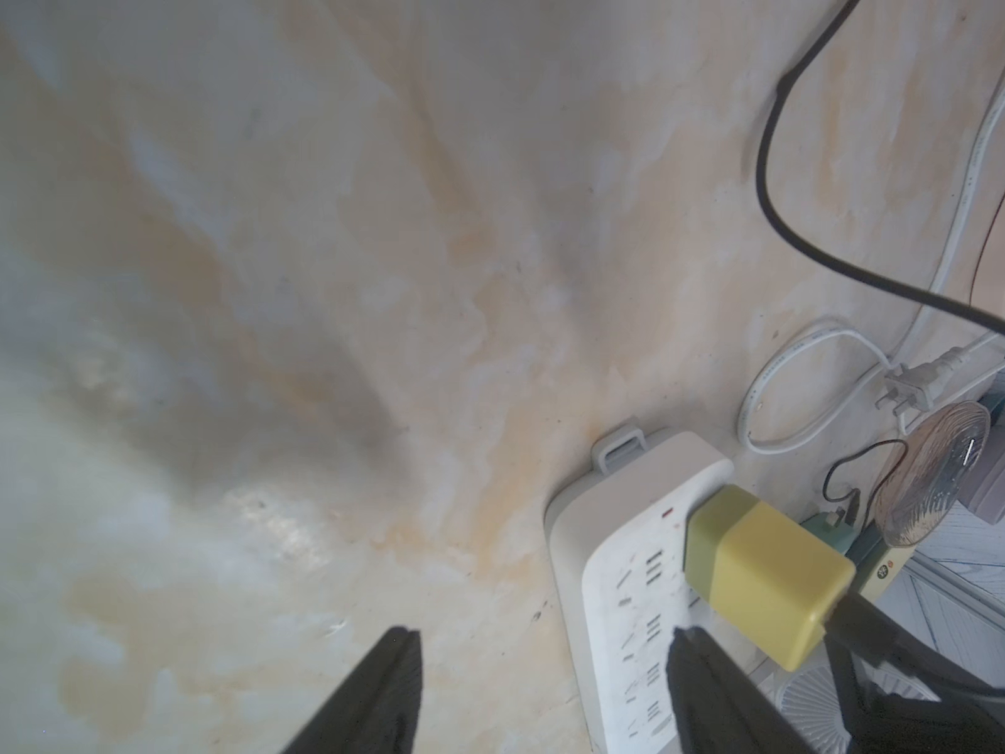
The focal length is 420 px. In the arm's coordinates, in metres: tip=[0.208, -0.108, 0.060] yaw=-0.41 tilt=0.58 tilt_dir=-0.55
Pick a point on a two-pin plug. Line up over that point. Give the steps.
Two-pin plug: at (907, 388)
Where the gripper would land: (445, 497)
Offset right in the picture ≈ 0.311 m
Offset up in the picture ≈ -0.053 m (measured parallel to the ground, though from here the point appears above the landing spot)
Picture right, in the arm's axes = (cos(yaw), sin(yaw)) = (cos(-0.41), sin(-0.41)) = (0.917, -0.399)
Picture up, in the arm's axes = (-sin(yaw), cos(yaw)) = (0.399, 0.917)
Move = offset right × picture right + offset up × picture up = 0.311 × (0.917, -0.399) + (-0.053) × (0.399, 0.917) = (0.264, -0.173) m
New position = tip + move = (0.208, -0.108) + (0.264, -0.173) = (0.472, -0.281) m
Distance to move = √(0.264² + (-0.173)²) = 0.316 m
Lined up to begin with (within 0.02 m)? 0.316 ≥ 0.02, so no
